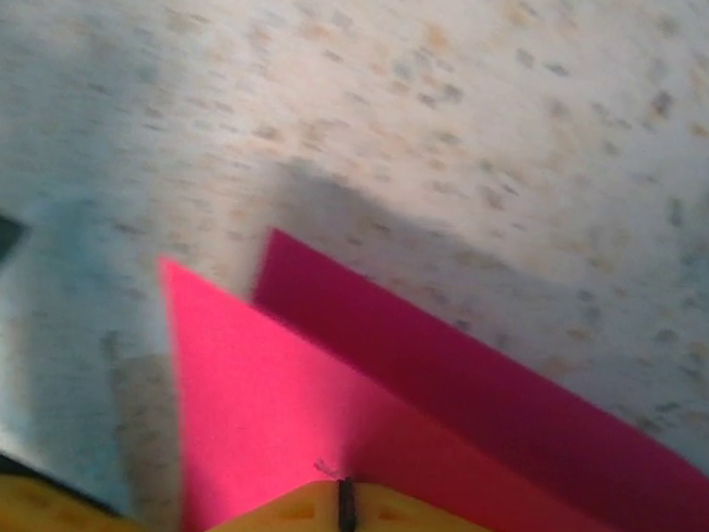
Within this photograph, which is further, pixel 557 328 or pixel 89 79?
pixel 89 79

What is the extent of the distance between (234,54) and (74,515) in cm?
11.5

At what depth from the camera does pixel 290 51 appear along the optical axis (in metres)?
0.113

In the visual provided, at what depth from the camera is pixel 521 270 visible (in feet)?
0.289

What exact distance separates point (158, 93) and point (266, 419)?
82 millimetres

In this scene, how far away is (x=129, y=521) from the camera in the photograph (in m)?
0.147

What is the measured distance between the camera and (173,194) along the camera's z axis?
0.443ft

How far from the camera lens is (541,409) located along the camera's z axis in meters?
0.085

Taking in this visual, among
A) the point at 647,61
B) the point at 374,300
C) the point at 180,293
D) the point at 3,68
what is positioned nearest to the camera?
the point at 647,61

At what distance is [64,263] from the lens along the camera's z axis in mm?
165

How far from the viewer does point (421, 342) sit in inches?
3.80

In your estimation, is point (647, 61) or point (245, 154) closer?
point (647, 61)

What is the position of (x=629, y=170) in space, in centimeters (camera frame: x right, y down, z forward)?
(3.8, -1.3, 7.9)

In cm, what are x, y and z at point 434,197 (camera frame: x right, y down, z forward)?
(1.3, -1.1, 9.6)

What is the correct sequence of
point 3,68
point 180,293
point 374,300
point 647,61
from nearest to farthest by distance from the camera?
point 647,61 < point 374,300 < point 180,293 < point 3,68

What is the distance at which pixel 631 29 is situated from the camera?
0.079 meters

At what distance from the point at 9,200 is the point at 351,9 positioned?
0.139 metres

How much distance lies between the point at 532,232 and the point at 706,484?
4.1 cm

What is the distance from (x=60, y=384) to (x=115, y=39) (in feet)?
0.333

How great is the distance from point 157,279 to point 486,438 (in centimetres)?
9.0

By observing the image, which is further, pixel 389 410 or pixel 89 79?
pixel 89 79

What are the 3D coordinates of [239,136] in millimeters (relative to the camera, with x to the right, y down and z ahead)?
(-24, -27, 122)

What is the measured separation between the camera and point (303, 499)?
0.081 metres
